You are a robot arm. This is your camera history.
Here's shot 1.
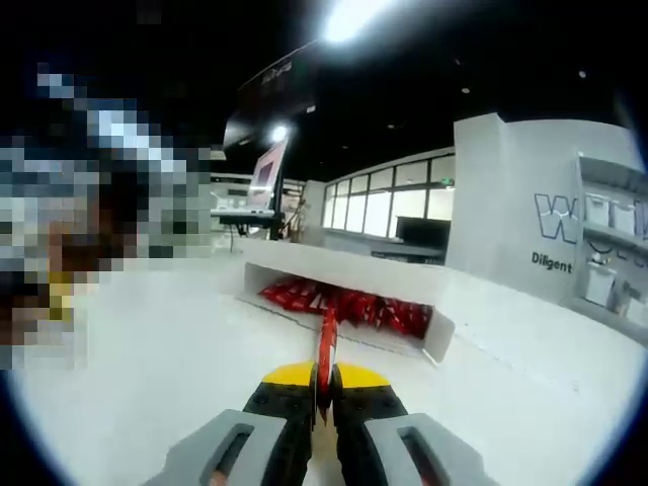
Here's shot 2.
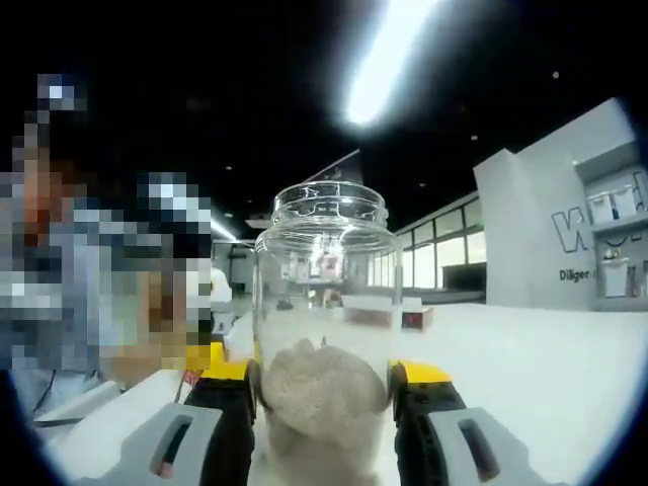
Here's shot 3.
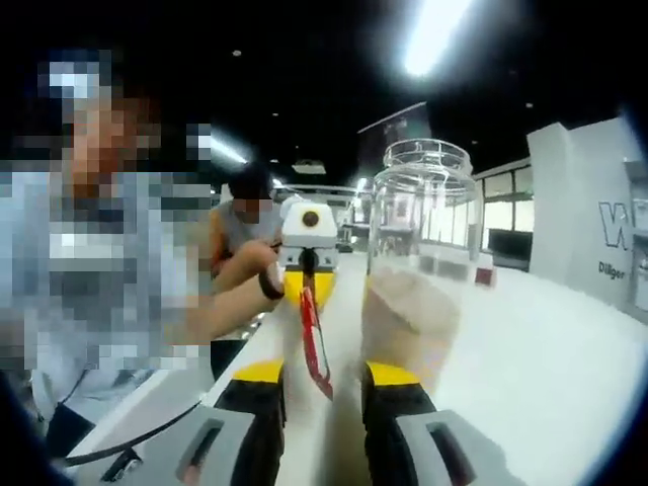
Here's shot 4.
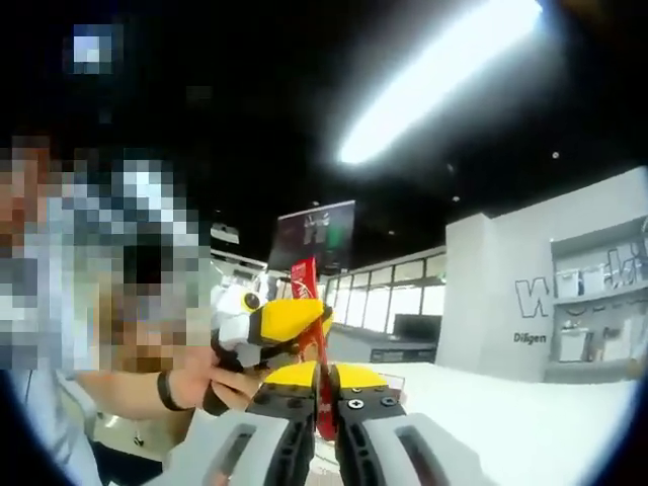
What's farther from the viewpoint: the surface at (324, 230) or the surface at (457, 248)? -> surface at (457, 248)
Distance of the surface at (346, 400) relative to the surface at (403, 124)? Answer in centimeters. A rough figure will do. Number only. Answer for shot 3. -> 115
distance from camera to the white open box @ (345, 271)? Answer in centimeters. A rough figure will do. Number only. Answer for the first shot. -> 22
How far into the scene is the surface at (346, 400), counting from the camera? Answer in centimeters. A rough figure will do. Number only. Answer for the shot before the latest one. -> 13
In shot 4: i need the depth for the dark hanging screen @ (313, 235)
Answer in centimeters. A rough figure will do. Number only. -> 110
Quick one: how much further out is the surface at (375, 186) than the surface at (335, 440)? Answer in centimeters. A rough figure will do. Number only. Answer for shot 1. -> 452
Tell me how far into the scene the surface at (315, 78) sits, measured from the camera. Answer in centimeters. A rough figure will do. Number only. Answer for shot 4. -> 132
